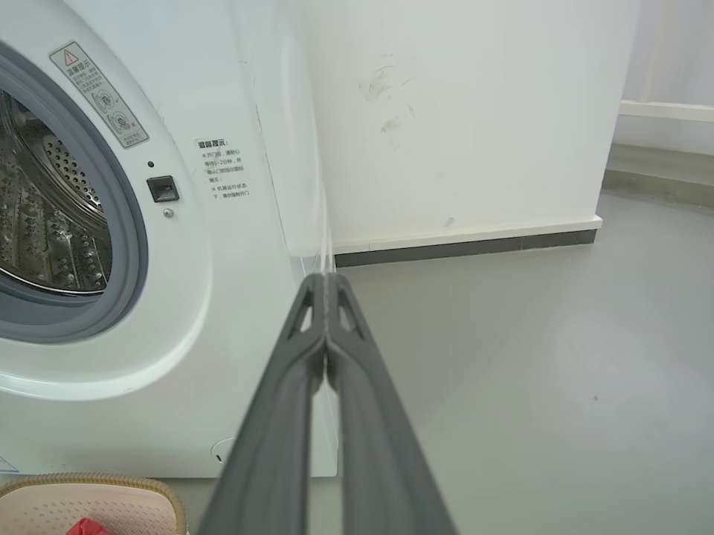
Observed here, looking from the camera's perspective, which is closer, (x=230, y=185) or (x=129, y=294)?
(x=230, y=185)

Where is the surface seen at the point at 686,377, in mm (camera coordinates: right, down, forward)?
(555, 187, 658)

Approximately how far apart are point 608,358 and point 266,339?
25.57 inches

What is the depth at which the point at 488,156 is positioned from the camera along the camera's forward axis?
899 millimetres

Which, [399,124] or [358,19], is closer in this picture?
[358,19]

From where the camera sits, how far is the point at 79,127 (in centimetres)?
27.1

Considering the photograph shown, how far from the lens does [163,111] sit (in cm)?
25.0

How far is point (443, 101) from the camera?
2.732 ft

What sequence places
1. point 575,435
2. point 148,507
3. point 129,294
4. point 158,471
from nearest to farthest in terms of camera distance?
point 129,294, point 148,507, point 158,471, point 575,435

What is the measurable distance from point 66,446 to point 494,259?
989mm

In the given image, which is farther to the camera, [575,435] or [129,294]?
[575,435]

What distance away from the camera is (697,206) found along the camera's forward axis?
1133 mm

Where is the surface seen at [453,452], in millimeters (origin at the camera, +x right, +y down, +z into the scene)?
(147, 287, 587)

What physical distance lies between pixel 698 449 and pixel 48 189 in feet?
3.803

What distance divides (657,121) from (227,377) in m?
1.666

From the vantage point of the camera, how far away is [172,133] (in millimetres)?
260

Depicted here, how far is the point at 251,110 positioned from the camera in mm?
256

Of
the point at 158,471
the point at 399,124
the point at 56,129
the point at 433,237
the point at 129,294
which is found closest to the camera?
the point at 56,129

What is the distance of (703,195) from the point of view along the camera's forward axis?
1.136 meters

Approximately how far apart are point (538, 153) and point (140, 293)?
2.926ft

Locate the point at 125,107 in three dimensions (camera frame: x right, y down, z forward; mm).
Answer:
(-179, -125, 265)

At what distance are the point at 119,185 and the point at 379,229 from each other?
0.750m

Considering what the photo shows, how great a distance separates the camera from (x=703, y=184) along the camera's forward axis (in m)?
1.132
